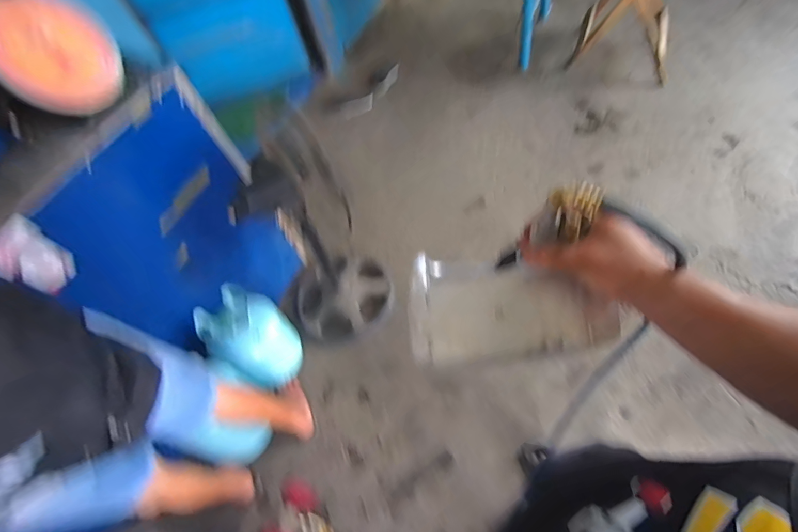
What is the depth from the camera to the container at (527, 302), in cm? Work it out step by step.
Opposite edges: (408, 308), (621, 328)
True size parallel to the image plane ≈ 23.9 cm
Size in pixels = sqrt((621 - 408)^2 + (328 - 308)^2) = 214 px
Focal length ≈ 410 px
Distance from the camera = focal length * true size / size in pixels = 410 * 23.9 / 214 = 45.8 cm
